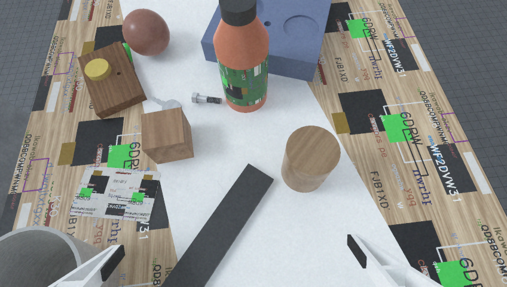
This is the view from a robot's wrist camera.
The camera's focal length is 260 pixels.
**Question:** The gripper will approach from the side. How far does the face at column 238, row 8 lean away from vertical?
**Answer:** 90 deg

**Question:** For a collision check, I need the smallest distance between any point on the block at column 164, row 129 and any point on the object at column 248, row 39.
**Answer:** 52 mm

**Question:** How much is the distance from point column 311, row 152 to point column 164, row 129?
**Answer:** 146 mm

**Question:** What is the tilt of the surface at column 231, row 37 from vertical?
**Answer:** 27 deg

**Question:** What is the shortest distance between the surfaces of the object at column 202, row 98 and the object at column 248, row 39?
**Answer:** 4 mm

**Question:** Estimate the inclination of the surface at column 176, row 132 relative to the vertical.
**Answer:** 90 deg

